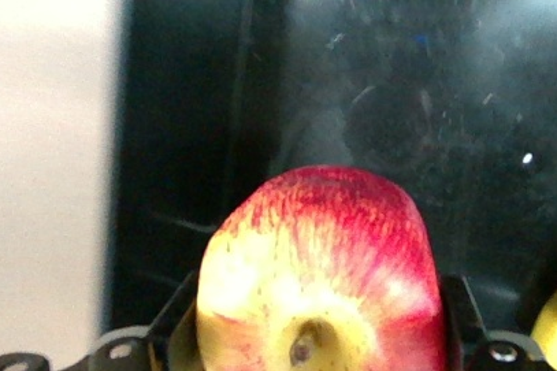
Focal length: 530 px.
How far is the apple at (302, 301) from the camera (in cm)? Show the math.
Physical span ~ 6.0 cm
Endpoints: (197, 301), (439, 301)
Span in the image = 439 - 197 = 242 px
Distance = focal length * physical span / span in the image = 530 * 6.0 / 242 = 13.1 cm
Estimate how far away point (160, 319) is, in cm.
12.7
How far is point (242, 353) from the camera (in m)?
0.125
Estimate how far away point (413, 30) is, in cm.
26.2
